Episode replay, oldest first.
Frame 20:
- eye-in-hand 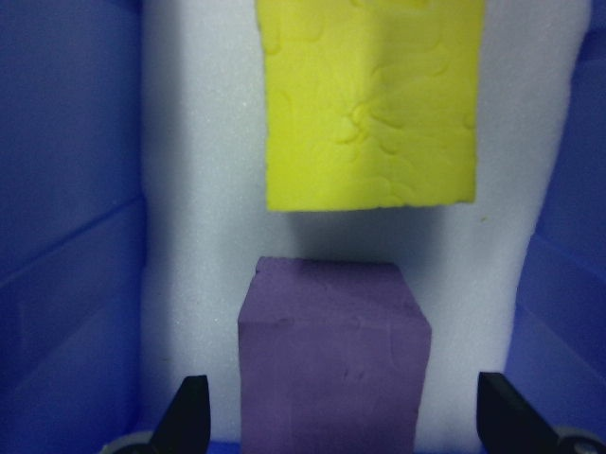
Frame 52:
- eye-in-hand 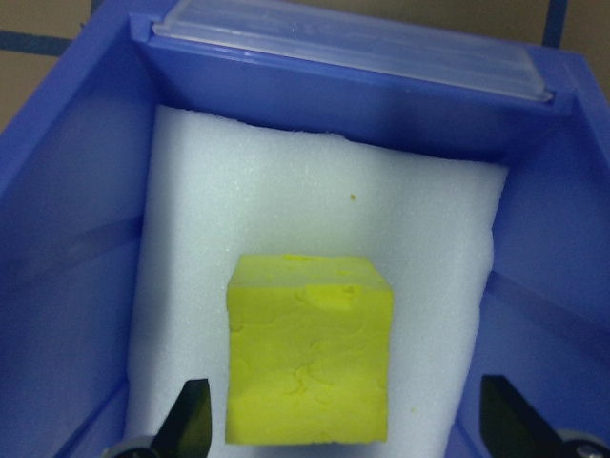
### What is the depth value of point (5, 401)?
12.7 cm

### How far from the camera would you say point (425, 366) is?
20.3 cm

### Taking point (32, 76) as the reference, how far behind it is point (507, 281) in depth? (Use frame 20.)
7.9 cm

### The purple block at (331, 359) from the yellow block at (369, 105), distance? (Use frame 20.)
8.0 cm

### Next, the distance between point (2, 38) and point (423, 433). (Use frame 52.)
27.2 cm

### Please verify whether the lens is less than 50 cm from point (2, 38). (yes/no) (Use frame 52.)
Yes

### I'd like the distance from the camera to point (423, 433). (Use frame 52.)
20.7 cm

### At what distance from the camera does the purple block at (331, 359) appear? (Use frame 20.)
14.2 cm

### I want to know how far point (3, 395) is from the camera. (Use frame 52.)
12.6 cm

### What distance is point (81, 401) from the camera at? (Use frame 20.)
15.9 cm

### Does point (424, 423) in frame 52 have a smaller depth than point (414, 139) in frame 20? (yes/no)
No

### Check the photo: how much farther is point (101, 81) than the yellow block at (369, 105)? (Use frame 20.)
3.3 cm

